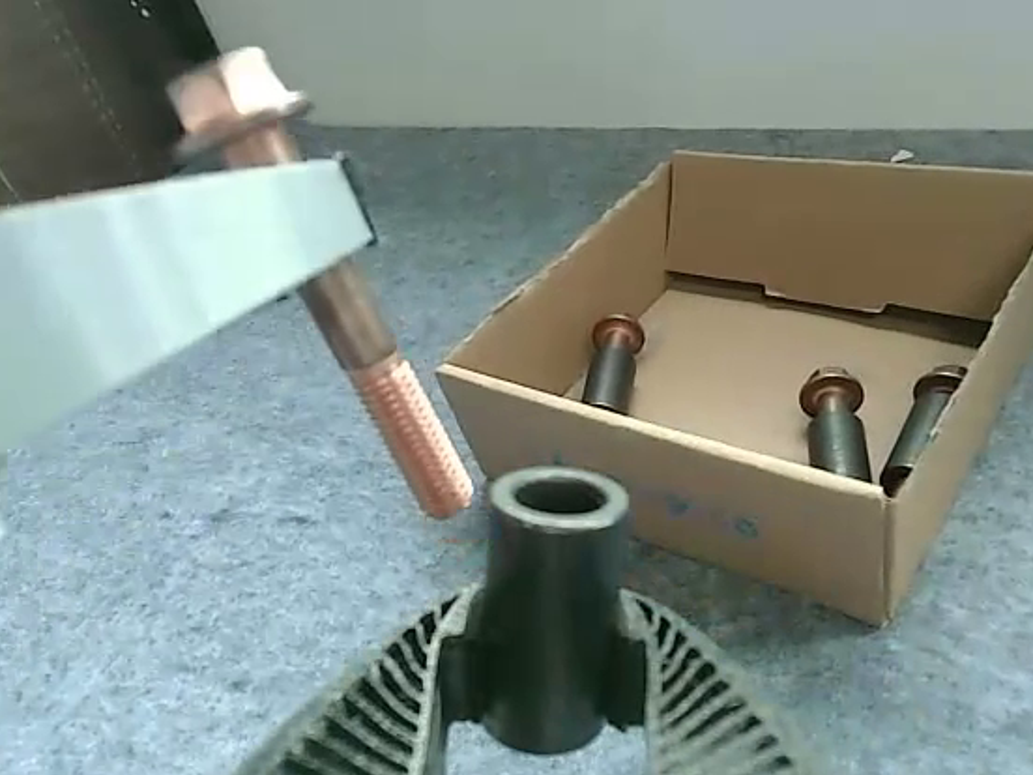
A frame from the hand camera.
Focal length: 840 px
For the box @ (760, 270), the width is 159 mm.
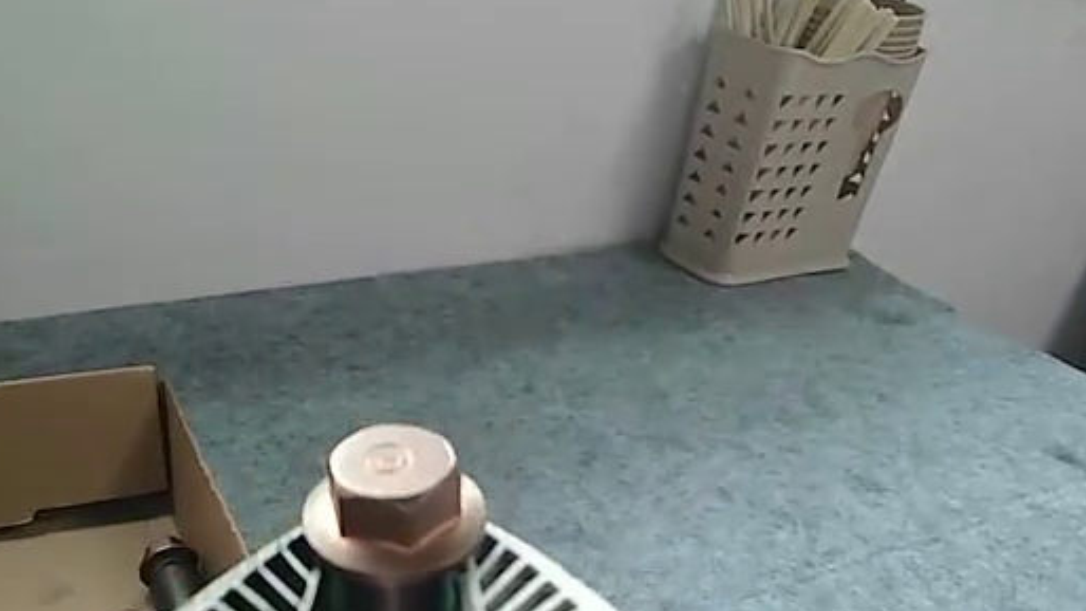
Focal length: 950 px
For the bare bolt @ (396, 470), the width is 14 mm.
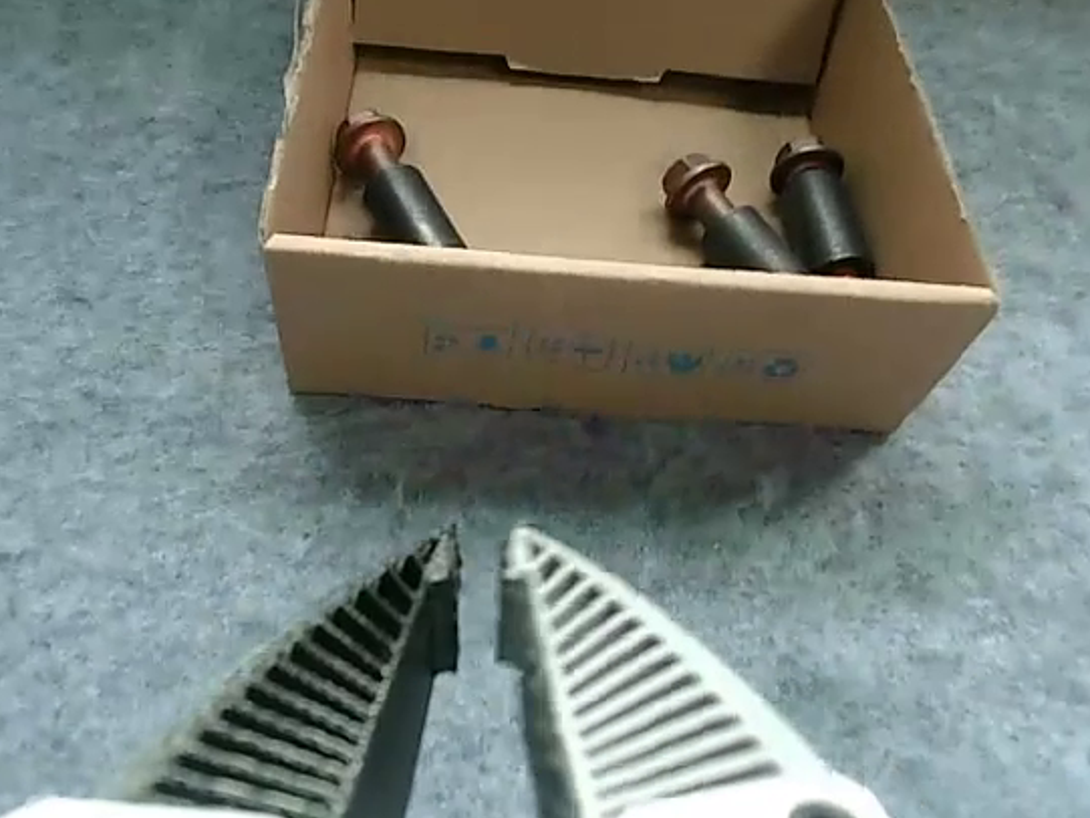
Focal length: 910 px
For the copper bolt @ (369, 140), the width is 18 mm.
